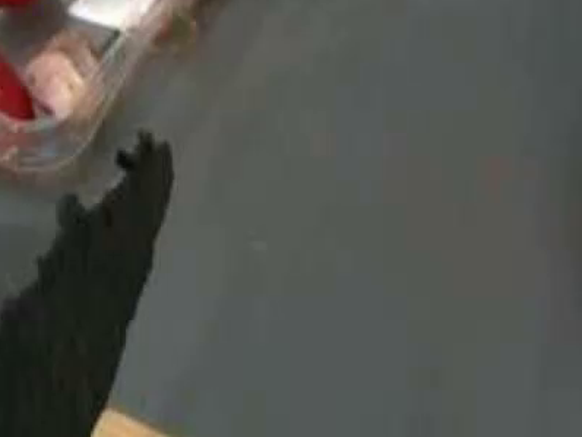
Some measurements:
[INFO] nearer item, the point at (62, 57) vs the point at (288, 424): The point at (288, 424)
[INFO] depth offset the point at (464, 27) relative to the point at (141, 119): 4.6 cm
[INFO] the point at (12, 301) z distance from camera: 8.8 cm
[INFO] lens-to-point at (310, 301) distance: 24.0 cm
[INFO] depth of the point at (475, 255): 25.3 cm
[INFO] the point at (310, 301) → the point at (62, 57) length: 11.3 cm
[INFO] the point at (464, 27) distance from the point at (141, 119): 15.3 cm
